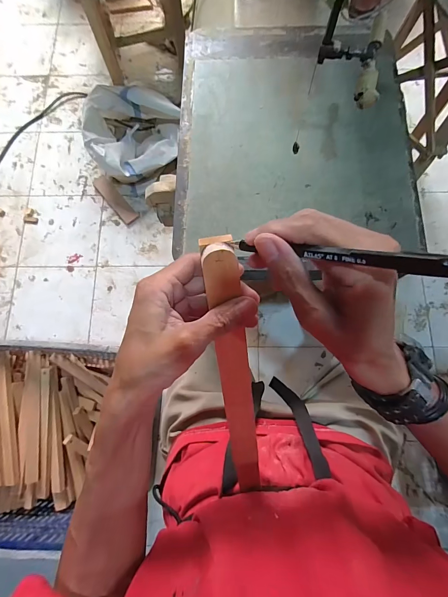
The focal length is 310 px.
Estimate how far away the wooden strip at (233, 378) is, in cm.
26.9
